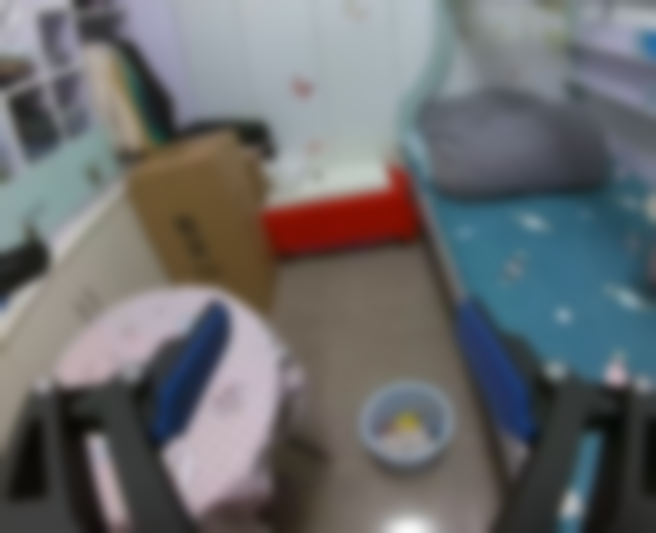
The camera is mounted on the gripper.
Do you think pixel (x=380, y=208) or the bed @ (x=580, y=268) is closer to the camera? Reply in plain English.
That would be the bed @ (x=580, y=268).
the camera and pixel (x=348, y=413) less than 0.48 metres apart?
no
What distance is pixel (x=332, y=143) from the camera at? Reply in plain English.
That's 1.83 metres.
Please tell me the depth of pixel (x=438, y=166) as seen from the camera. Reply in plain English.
Looks like 1.31 metres.
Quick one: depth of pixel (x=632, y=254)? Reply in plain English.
It's about 0.85 metres away.
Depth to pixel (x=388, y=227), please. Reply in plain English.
Around 1.75 metres.
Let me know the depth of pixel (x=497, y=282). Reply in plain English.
Roughly 0.95 metres.
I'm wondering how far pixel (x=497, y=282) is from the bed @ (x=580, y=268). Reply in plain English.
The distance is about 0.31 metres.
